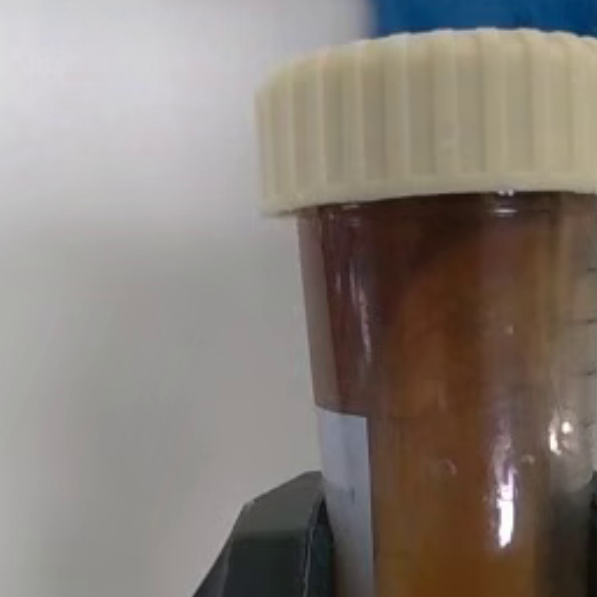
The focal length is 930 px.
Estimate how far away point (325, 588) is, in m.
0.080
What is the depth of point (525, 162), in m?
0.071
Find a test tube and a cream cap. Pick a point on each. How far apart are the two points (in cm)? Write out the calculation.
Test tube: pixel (444, 166), depth ≈ 7.0 cm
Cream cap: pixel (474, 108), depth ≈ 6.9 cm
Difference in the image plane ≈ 0.5 cm
Depth difference = 7.0 - 6.9 = 0.1 cm
Distance = √(difference in the image plane² + depth difference²) = √(0.5² + 0.1²) = 0.5 cm
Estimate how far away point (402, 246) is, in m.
0.074
